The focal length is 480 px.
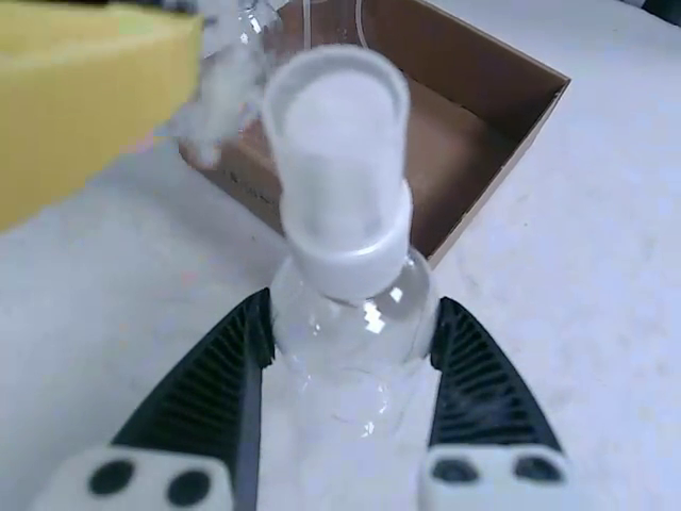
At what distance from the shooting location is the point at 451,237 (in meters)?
0.249

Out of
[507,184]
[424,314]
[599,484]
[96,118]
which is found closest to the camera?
[96,118]

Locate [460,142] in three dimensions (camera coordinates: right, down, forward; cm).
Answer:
(7.3, -7.6, 32.1)

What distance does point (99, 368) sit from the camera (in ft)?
0.729

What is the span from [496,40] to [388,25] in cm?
7.6

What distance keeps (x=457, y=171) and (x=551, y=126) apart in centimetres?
8.5

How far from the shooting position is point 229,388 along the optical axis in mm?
99

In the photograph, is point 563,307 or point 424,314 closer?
point 424,314

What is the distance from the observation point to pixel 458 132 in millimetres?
324

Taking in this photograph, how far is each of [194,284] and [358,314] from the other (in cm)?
15.5

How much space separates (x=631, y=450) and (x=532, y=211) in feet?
0.459

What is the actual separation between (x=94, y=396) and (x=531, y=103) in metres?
0.285

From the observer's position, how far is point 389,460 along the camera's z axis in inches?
8.76

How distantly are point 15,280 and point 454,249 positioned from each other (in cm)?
23.0

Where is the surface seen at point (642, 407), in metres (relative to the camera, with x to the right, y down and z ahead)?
(0.147, 0.076, 0.242)

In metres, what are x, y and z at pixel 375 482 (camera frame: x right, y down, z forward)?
(0.011, 0.102, 0.217)

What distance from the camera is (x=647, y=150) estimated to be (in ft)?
1.100

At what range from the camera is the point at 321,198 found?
0.253ft

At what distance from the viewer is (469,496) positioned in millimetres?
69

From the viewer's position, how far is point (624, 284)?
27.7 centimetres

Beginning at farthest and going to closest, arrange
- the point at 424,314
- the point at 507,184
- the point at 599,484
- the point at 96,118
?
the point at 507,184 → the point at 599,484 → the point at 424,314 → the point at 96,118

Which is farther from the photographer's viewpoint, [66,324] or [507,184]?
[507,184]

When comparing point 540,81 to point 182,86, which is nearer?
point 182,86
